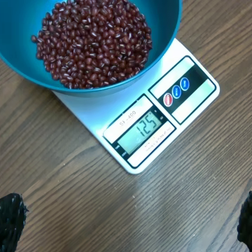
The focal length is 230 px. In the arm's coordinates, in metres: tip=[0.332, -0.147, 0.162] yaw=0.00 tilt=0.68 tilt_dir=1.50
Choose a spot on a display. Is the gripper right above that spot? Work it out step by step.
Display: at (142, 129)
Where the gripper would land: (127, 188)
Error right in the picture ≈ 0.016 m
Error up in the picture ≈ 0.066 m
Picture right, in the arm's axes = (cos(yaw), sin(yaw)) = (cos(0.00), sin(0.00)) = (1.000, 0.000)
Picture up, in the arm's axes = (-sin(yaw), cos(yaw)) = (0.000, 1.000)
Move = error right × picture right + error up × picture up = 0.016 × (1.000, 0.000) + 0.066 × (0.000, 1.000) = (0.016, 0.066) m
New position = tip + move = (0.332, -0.147) + (0.016, 0.066) = (0.348, -0.081) m
Distance to move = √(0.016² + 0.066²) = 0.068 m
Lined up (within 0.02 m)? 0.068 ≥ 0.02, so no
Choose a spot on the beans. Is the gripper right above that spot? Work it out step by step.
Beans: at (94, 38)
Where the gripper would land: (127, 188)
Error right in the picture ≈ -0.037 m
Error up in the picture ≈ 0.152 m
Picture right, in the arm's axes = (cos(yaw), sin(yaw)) = (cos(0.00), sin(0.00)) = (1.000, 0.000)
Picture up, in the arm's axes = (-sin(yaw), cos(yaw)) = (0.000, 1.000)
Move = error right × picture right + error up × picture up = -0.037 × (1.000, 0.000) + 0.152 × (0.000, 1.000) = (-0.037, 0.152) m
New position = tip + move = (0.332, -0.147) + (-0.037, 0.152) = (0.295, 0.005) m
Distance to move = √((-0.037)² + 0.152²) = 0.156 m
Lined up (within 0.02 m)? 0.156 ≥ 0.02, so no
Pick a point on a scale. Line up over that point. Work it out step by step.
Scale: at (191, 91)
Where the gripper would land: (127, 188)
Error right in the picture ≈ 0.075 m
Error up in the picture ≈ 0.113 m
Picture right, in the arm's axes = (cos(yaw), sin(yaw)) = (cos(0.00), sin(0.00)) = (1.000, 0.000)
Picture up, in the arm's axes = (-sin(yaw), cos(yaw)) = (0.000, 1.000)
Move = error right × picture right + error up × picture up = 0.075 × (1.000, 0.000) + 0.113 × (0.000, 1.000) = (0.075, 0.113) m
New position = tip + move = (0.332, -0.147) + (0.075, 0.113) = (0.407, -0.034) m
Distance to move = √(0.075² + 0.113²) = 0.136 m
Lined up before the move (within 0.02 m)? 0.136 ≥ 0.02, so no
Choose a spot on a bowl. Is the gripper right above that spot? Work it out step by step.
Bowl: at (17, 42)
Where the gripper would land: (127, 188)
Error right in the picture ≈ -0.110 m
Error up in the picture ≈ 0.139 m
Picture right, in the arm's axes = (cos(yaw), sin(yaw)) = (cos(0.00), sin(0.00)) = (1.000, 0.000)
Picture up, in the arm's axes = (-sin(yaw), cos(yaw)) = (0.000, 1.000)
Move = error right × picture right + error up × picture up = -0.110 × (1.000, 0.000) + 0.139 × (0.000, 1.000) = (-0.110, 0.139) m
New position = tip + move = (0.332, -0.147) + (-0.110, 0.139) = (0.222, -0.008) m
Distance to move = √((-0.110)² + 0.139²) = 0.177 m
Lined up (within 0.02 m)? 0.177 ≥ 0.02, so no
